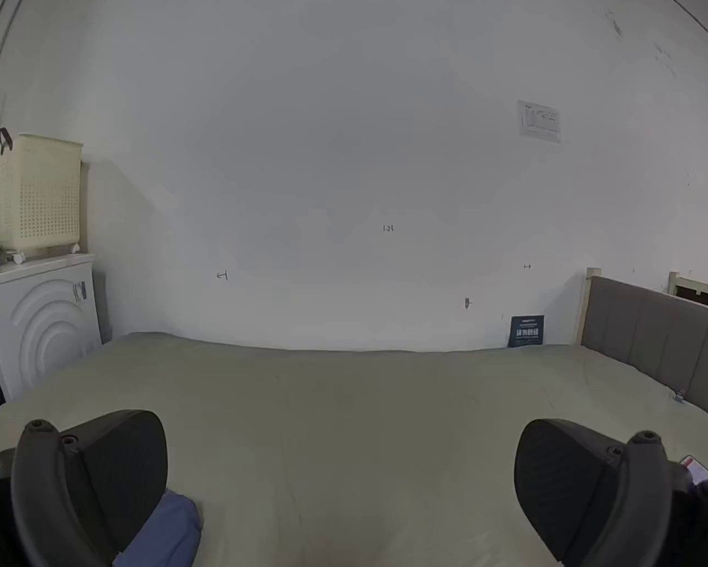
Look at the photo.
Measured from the camera, is the spot at (454, 160) farther than the spot at (236, 386)? Yes or no? Yes.
Which has the larger depth value, the spot at (310, 468) or the spot at (376, 150)? The spot at (376, 150).
Estimate the distance that separates the spot at (236, 386) and the spot at (310, 468). 0.390 meters.
At what distance from the camera does the spot at (322, 245) appear? 1.162 meters.
